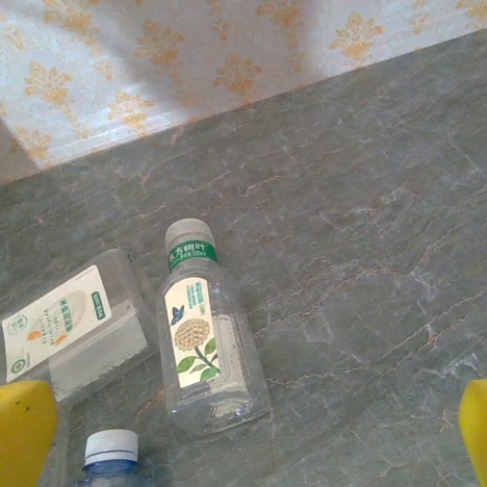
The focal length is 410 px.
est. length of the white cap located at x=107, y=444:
31 millimeters
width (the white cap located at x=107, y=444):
17 millimeters
